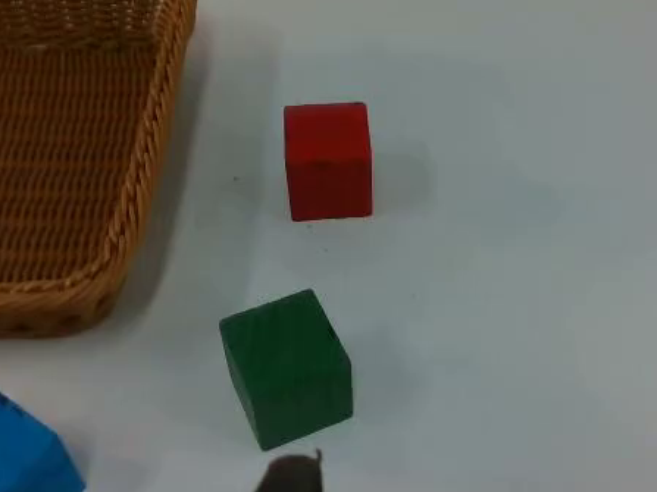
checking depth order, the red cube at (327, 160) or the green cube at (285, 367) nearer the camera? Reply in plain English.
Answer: The red cube at (327, 160) and the green cube at (285, 367) differ in depth, and the closer of them is the green cube.
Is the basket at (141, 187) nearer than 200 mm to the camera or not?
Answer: No
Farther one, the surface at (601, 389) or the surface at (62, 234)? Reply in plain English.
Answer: Comparing the surface at (62, 234) and the surface at (601, 389), the more distant object is the surface at (62, 234).
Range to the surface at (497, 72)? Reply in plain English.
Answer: The surface at (497, 72) appears at a camera distance of 621 mm.
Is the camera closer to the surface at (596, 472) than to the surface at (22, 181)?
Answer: Yes
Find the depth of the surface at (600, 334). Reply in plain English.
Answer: The distance between the lens and the surface at (600, 334) is 472 mm.
